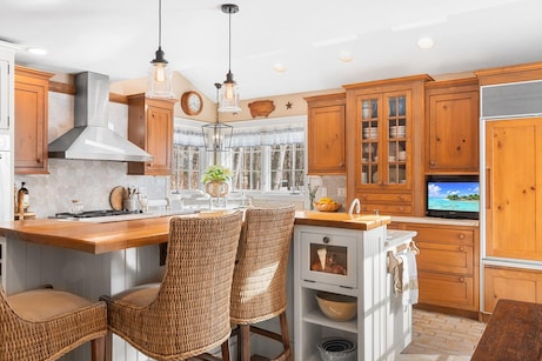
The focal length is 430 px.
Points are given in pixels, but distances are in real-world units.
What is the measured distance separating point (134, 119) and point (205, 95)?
151 cm

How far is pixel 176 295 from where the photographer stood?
1.69 meters

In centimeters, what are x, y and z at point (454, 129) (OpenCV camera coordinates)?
(178, -50, 430)

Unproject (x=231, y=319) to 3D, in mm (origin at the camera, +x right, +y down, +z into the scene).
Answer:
(-204, 700, 2194)

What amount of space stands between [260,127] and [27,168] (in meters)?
3.24

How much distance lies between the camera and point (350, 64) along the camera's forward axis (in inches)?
200

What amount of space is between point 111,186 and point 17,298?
327 cm

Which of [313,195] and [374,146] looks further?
[313,195]

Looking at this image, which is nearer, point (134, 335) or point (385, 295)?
point (134, 335)

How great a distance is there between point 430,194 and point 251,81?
2.82m

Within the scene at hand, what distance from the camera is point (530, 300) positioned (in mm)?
3786

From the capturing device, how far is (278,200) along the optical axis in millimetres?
6190

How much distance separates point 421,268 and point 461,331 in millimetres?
685

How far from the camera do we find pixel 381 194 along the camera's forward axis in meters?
4.64

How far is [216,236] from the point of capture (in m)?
1.73

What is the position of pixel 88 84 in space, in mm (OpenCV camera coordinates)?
(-1957, -1035, 4538)

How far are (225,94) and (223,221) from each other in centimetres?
145

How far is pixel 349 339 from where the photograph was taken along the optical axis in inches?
112

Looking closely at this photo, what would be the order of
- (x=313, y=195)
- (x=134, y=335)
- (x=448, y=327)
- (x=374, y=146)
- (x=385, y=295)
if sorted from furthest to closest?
(x=313, y=195)
(x=374, y=146)
(x=448, y=327)
(x=385, y=295)
(x=134, y=335)

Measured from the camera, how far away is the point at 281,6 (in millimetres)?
3002

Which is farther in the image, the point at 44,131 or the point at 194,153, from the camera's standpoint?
the point at 194,153

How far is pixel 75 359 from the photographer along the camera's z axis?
2132mm

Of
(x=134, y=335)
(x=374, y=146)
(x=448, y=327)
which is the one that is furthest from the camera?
(x=374, y=146)
